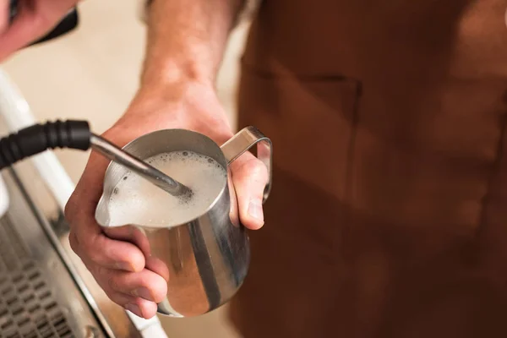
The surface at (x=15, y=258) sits 60.7 cm from the camera.
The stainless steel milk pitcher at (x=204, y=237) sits 48.9 cm from the camera.
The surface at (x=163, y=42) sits 66.6 cm from the camera.
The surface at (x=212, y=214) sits 48.4 cm from the camera.
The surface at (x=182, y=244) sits 48.6 cm from the camera.
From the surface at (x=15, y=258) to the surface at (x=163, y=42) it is 20.9 cm.
